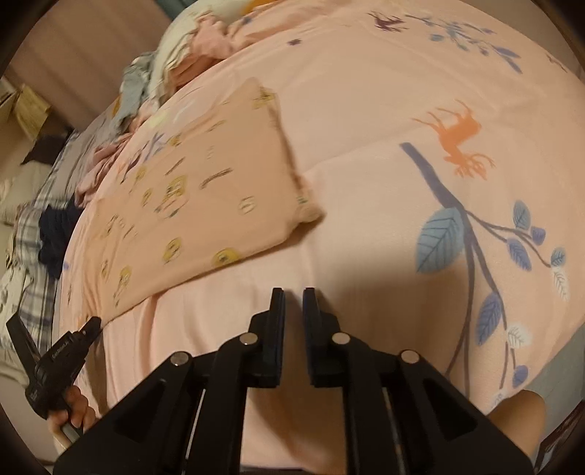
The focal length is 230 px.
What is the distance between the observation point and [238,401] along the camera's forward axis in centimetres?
5.0

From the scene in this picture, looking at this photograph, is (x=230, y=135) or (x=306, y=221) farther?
(x=230, y=135)

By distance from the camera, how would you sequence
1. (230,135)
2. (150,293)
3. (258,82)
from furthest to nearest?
(258,82) → (230,135) → (150,293)

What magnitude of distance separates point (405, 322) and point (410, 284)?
1.9 centimetres

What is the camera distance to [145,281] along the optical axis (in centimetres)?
17.9

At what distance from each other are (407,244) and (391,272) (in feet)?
0.057

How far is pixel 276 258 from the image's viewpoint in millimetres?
135

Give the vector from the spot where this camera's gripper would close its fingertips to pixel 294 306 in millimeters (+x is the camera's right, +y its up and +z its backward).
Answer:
(-1, -1, 9)

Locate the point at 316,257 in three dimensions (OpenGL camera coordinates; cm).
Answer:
(1.3, -1.0, -12.7)

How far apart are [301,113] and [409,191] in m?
0.131

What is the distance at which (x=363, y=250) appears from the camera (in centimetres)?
11.8

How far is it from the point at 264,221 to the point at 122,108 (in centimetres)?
70.9

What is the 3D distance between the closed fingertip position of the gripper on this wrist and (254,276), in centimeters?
2.9

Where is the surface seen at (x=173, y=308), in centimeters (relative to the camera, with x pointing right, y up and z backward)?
(-9.3, -5.5, -15.1)

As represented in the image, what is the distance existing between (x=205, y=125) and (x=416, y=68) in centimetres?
25.7

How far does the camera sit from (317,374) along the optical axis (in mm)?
66

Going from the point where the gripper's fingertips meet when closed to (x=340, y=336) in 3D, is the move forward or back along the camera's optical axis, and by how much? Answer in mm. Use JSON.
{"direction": "back", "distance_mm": 52}

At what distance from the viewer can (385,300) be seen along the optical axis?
0.338 feet

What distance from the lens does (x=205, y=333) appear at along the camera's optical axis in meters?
0.131

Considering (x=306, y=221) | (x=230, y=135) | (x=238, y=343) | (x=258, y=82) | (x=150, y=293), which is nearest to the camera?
(x=238, y=343)

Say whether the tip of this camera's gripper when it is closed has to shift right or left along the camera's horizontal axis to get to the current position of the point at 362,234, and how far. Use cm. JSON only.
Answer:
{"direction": "right", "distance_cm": 3.8}

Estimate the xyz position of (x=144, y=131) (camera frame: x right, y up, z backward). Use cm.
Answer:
(-35.5, 25.7, -40.6)

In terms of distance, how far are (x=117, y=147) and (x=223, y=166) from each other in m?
0.632

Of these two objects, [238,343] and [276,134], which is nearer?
[238,343]

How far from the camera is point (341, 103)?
17.7 centimetres

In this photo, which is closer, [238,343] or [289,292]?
[238,343]

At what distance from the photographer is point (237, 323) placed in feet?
0.416
